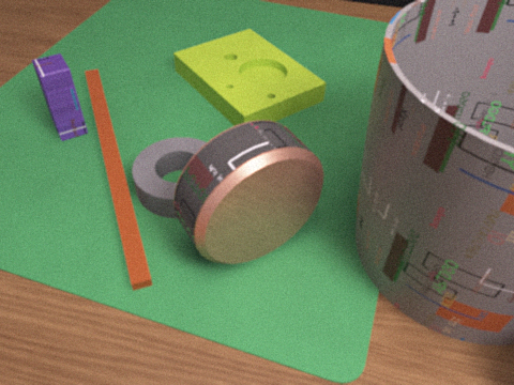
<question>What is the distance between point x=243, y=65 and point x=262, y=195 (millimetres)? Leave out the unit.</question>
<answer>205</answer>
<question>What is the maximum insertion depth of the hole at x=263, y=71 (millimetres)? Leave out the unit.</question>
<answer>8</answer>
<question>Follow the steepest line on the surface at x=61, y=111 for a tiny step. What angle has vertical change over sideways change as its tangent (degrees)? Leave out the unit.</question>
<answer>90</answer>
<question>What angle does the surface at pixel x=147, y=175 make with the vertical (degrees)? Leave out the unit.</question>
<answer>90</answer>
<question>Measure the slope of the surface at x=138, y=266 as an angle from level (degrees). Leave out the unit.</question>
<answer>0</answer>
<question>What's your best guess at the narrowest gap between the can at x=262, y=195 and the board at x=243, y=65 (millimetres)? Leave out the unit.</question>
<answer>79</answer>
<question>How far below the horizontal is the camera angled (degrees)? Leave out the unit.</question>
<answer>46</answer>
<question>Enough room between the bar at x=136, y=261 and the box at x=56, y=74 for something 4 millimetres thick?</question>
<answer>yes</answer>
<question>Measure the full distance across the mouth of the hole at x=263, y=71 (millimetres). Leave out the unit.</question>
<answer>42</answer>
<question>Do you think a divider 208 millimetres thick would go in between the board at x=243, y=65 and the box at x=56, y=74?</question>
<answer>no</answer>
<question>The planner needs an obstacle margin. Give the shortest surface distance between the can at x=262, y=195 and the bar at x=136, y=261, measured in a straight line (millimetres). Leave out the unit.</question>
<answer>31</answer>
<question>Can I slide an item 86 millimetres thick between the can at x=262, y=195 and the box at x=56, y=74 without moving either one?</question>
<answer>yes</answer>
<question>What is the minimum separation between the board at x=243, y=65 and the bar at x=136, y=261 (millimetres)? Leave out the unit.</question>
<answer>67</answer>
